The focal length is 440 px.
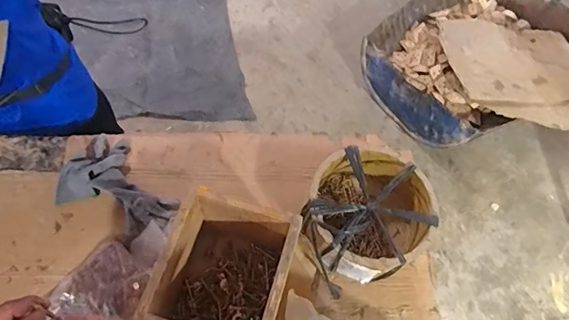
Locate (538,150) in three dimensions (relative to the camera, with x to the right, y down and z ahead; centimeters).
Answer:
(105.8, -3.9, 183.1)

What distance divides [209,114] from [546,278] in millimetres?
1399

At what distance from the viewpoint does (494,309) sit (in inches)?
60.29

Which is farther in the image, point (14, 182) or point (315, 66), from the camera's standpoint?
point (315, 66)

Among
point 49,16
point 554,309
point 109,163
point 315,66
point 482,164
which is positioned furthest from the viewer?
point 315,66

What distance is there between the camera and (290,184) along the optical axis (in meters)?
0.85

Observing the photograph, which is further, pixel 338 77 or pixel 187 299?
pixel 338 77

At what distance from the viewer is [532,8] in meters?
1.90

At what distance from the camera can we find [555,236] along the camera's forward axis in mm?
1640

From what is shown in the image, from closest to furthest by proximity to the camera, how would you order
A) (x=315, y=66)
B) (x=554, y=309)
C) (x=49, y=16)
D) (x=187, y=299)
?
(x=187, y=299) → (x=49, y=16) → (x=554, y=309) → (x=315, y=66)

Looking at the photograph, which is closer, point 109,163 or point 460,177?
point 109,163

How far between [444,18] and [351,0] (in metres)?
0.44

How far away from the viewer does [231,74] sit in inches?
71.09

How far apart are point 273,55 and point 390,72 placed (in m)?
0.52

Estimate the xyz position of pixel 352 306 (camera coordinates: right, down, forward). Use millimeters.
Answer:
(115, 251, 750)

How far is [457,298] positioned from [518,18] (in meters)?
1.29

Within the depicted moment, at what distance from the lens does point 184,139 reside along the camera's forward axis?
849mm

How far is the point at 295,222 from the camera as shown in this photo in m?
0.64

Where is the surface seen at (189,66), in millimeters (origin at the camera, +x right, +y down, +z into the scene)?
(-393, -389, 1802)

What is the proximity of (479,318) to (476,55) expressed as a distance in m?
1.00

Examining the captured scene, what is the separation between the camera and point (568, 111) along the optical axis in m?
1.57

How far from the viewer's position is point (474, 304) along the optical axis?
151.5cm

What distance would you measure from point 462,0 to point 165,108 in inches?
54.91
